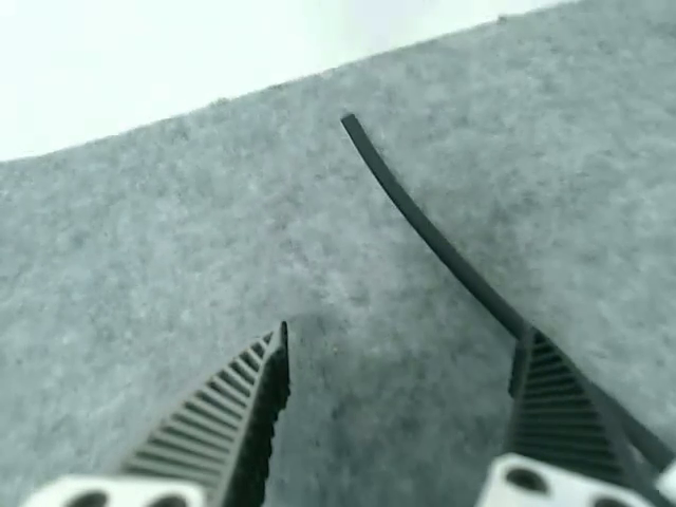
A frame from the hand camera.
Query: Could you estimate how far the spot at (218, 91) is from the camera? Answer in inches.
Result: around 8.1 inches
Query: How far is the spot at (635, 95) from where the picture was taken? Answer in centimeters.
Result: around 17.9 centimeters
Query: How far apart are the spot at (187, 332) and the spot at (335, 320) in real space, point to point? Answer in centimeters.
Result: around 4.9 centimeters
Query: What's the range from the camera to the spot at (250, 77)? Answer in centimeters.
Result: around 20.4 centimeters
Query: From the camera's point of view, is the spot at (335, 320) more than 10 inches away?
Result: no
